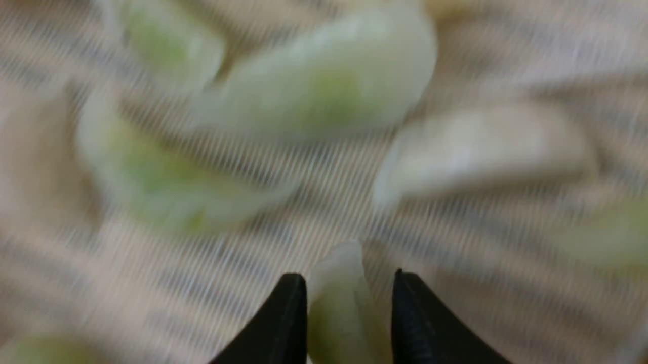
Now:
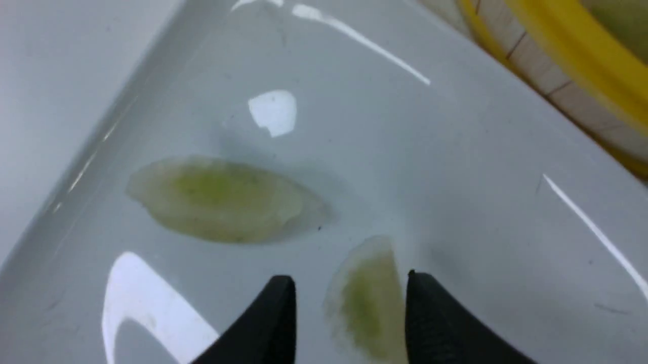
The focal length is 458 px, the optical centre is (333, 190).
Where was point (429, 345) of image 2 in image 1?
on the gripper
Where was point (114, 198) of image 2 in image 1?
out of view
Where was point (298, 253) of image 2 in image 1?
out of view
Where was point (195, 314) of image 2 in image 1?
out of view
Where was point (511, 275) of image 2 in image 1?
out of view
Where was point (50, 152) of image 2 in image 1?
out of view
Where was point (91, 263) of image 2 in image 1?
out of view
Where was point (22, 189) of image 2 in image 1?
out of view
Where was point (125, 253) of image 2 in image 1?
out of view
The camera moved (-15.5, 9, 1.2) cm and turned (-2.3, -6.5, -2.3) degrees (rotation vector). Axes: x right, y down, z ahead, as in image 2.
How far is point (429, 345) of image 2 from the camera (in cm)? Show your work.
In image 1: it moves with the camera, so can't triangulate
Depth by eye ≈ 9.4 cm
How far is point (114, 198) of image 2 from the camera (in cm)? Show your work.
In image 1: out of view, so can't triangulate
Depth by eye ≈ 21.4 cm
